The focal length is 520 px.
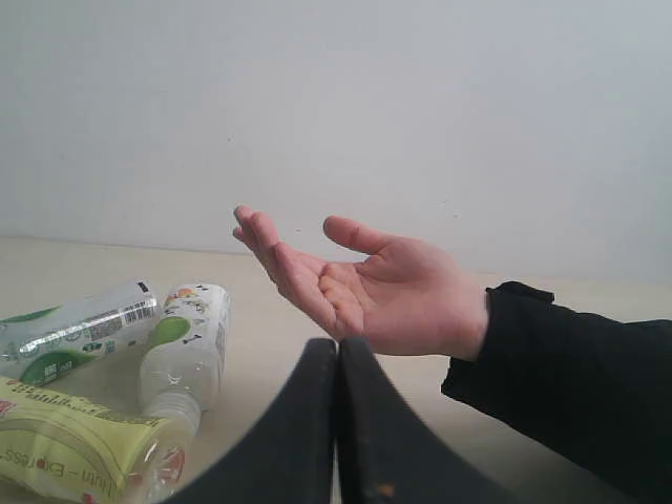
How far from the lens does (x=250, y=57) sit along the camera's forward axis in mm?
628

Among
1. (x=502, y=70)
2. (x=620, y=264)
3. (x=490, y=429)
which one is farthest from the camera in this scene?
(x=620, y=264)

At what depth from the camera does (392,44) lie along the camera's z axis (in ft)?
2.00

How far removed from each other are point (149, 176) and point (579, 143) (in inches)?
21.68

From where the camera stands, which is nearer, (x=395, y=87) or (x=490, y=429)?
(x=490, y=429)

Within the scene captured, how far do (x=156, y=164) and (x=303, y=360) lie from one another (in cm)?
64.3

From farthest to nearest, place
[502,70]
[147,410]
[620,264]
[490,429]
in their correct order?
[620,264]
[502,70]
[490,429]
[147,410]

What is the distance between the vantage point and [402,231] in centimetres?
69.6

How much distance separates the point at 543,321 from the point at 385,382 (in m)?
0.23

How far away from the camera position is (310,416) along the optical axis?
0.271 ft

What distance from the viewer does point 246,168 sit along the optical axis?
68.3cm

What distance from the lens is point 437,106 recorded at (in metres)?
0.63

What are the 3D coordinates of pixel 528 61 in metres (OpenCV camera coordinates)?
(0.225, -0.197, 0.604)

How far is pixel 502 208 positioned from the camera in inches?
26.48

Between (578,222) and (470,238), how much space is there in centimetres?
13.5

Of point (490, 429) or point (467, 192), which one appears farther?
point (467, 192)

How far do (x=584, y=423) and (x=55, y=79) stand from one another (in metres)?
0.68

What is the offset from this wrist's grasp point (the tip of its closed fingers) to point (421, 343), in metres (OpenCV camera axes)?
(0.049, 0.031, 0.168)

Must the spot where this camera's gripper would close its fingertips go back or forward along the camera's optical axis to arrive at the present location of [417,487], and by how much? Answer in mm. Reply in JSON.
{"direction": "back", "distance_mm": 57}

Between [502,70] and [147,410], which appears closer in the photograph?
[147,410]

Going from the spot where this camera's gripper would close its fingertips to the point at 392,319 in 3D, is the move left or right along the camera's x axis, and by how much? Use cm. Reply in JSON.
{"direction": "right", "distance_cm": 3.3}

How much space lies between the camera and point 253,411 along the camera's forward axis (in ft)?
1.42

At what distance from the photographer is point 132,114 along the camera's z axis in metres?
0.67

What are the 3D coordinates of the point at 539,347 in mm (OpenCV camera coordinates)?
(114, 64, 290)

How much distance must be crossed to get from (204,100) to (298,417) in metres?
0.62

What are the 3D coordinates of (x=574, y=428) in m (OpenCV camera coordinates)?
(0.133, 0.109, 0.288)

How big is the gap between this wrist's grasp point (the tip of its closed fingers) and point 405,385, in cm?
37.4
